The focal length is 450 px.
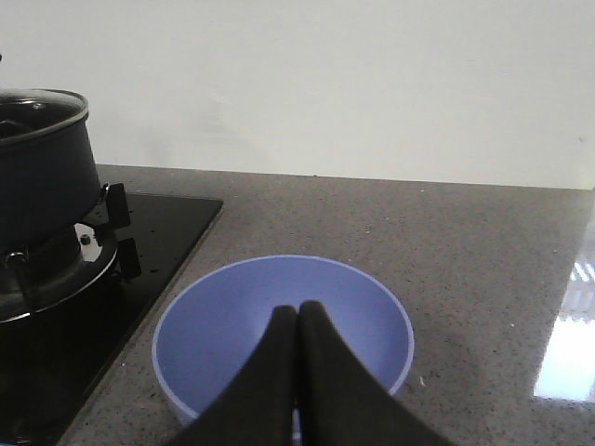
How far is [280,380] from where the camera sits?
0.078 metres

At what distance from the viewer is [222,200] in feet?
1.891

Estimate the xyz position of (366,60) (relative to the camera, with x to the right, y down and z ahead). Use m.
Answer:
(0.083, -0.193, 0.578)

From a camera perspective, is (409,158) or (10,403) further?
(409,158)

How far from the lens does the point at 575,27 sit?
529 millimetres

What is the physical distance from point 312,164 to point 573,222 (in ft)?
1.075

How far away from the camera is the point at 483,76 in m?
0.567

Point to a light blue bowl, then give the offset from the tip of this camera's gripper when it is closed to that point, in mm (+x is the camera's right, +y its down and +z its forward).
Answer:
(233, 317), offset (-49, 43, 211)

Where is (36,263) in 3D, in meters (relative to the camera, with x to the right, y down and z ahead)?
(-0.228, 0.043, 0.396)

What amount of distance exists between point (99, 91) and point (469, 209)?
52.2 cm

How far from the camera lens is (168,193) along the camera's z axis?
1.952 feet

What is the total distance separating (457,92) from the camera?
0.579 meters

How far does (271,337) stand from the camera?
3.69 inches

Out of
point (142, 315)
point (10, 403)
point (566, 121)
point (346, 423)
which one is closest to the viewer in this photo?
point (346, 423)

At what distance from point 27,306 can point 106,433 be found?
0.145m

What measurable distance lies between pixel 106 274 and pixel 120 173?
0.264m

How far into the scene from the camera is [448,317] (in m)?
0.379

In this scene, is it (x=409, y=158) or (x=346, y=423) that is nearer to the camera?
(x=346, y=423)
